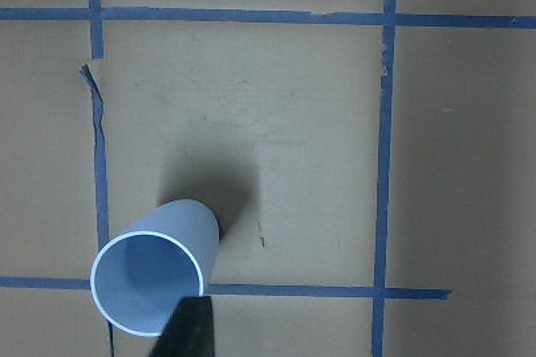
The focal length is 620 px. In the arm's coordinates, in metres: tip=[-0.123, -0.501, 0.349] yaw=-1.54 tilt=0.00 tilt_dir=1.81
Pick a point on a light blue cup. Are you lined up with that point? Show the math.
Light blue cup: pixel (157, 264)
Going straight down, the gripper lands at: (368, 111)
Error right in the image ≈ -0.177 m
Error up in the image ≈ -0.122 m
Image right, in the arm's axes = (cos(yaw), sin(yaw)) = (cos(-1.54), sin(-1.54)) = (0.031, -1.000)
Image up, in the arm's axes = (-sin(yaw), cos(yaw)) = (1.000, 0.031)
Move = error right × image right + error up × image up = -0.177 × (0.031, -1.000) + (-0.122) × (1.000, 0.031) = (-0.127, 0.173) m
Target = tip + move = (-0.123, -0.501) + (-0.127, 0.173) = (-0.250, -0.328) m
Length of the move = √((-0.127)² + 0.173²) = 0.215 m
Lined up (within 0.02 m)? 0.215 ≥ 0.02, so no
